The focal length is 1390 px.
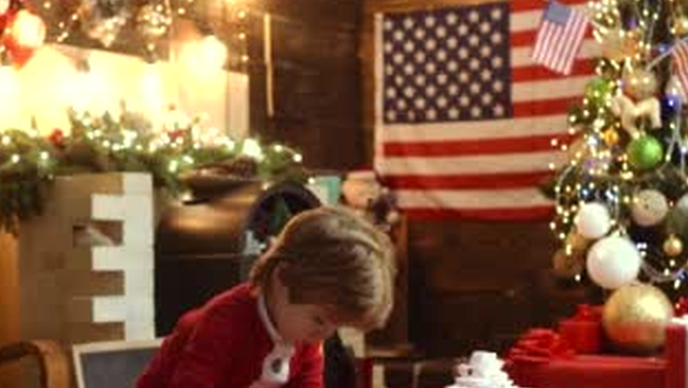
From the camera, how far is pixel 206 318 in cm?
249

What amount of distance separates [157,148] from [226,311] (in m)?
2.25

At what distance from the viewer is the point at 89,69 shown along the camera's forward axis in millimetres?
5153

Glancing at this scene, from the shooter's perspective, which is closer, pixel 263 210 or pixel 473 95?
pixel 263 210

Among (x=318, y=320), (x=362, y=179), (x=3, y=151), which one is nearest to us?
(x=318, y=320)

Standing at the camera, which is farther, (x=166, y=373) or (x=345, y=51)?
(x=345, y=51)

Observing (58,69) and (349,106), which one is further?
(349,106)

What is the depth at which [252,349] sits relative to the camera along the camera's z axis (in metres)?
2.47

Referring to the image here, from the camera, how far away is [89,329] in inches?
170

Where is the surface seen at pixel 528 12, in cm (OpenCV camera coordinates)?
(80, -79, 615)

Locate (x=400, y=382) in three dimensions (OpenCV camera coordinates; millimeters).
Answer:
(246, 824, 6057)

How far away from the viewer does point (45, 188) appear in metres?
4.46

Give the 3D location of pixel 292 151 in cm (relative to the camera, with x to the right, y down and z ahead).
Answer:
(-21, -17, 567)

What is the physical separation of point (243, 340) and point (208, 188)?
2.45m

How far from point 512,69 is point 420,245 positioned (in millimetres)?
944

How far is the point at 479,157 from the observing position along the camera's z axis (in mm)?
6230

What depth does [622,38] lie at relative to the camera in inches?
194

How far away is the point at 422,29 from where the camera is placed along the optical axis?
6.40 metres

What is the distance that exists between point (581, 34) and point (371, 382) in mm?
1563

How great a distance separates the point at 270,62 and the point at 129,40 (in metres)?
0.86

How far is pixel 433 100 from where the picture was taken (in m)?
6.33

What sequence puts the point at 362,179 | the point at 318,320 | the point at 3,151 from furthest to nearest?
the point at 362,179
the point at 3,151
the point at 318,320

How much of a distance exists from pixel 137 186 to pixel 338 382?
1.12 metres
